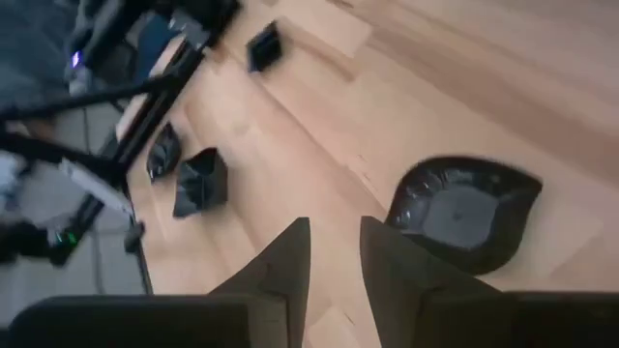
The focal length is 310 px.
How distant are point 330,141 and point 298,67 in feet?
0.422

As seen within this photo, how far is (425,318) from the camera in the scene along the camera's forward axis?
0.061 m

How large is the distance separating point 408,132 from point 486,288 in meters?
0.236

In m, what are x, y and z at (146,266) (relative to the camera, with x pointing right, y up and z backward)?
(-0.252, -0.142, -0.490)

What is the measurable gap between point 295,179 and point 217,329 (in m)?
0.314

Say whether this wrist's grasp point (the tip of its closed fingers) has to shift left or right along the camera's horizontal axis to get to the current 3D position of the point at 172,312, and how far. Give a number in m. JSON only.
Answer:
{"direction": "left", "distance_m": 0.025}

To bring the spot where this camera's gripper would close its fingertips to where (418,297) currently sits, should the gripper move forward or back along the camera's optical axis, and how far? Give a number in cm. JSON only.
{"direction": "back", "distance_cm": 4.6}

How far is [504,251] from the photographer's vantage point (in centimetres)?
19.4

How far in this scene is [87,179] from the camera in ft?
1.843

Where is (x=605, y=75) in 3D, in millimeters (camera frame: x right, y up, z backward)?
(200, 67, -207)

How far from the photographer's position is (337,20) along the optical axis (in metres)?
0.383

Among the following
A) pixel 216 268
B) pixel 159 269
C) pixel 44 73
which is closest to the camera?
pixel 216 268

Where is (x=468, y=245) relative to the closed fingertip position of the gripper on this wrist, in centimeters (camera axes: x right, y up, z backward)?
(9.4, -2.6, -9.3)

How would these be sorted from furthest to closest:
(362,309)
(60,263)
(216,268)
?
(60,263), (216,268), (362,309)

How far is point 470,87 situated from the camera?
0.854ft

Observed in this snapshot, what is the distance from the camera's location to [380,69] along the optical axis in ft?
1.056

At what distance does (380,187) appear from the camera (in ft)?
0.930

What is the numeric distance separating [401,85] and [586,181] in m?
0.163

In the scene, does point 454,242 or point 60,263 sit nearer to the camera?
point 454,242

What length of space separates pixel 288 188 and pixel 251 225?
6.6 cm

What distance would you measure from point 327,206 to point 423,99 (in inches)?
5.29

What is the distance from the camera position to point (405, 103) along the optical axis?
11.53 inches

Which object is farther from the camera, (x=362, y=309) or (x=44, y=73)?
(x=44, y=73)

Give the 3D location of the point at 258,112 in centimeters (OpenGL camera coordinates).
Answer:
(-6.5, 8.6, -42.6)

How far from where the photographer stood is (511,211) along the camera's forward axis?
0.194m

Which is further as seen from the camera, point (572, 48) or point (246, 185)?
point (246, 185)

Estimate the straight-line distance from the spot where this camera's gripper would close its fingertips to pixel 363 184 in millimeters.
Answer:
191
